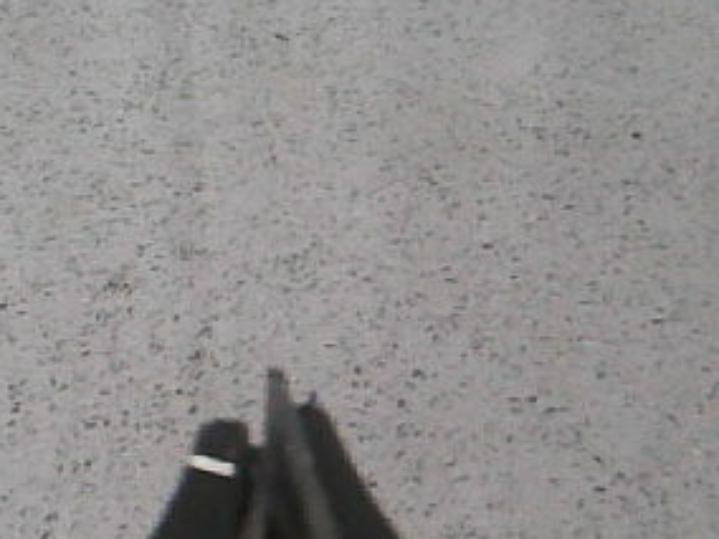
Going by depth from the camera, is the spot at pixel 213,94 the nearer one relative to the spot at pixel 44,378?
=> no
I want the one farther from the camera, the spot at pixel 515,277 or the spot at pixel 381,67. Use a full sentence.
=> Of the spot at pixel 515,277 and the spot at pixel 381,67, the one with the larger depth is the spot at pixel 381,67.
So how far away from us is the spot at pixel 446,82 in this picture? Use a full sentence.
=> From the viewpoint of this photo, the spot at pixel 446,82 is 41.5 cm away.
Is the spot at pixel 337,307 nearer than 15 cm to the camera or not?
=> no
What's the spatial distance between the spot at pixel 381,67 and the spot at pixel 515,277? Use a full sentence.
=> Measured in 3D, the distance from the spot at pixel 381,67 to the spot at pixel 515,277 is 10.8 cm.
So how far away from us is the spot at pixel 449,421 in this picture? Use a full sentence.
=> Along the camera's viewing axis, the spot at pixel 449,421 is 30.8 cm out.
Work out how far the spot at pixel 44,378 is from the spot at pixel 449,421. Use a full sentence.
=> distance from the spot at pixel 44,378 to the spot at pixel 449,421 is roughly 10.2 cm
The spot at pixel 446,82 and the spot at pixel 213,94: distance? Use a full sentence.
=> The distance of the spot at pixel 446,82 from the spot at pixel 213,94 is about 7.8 cm.
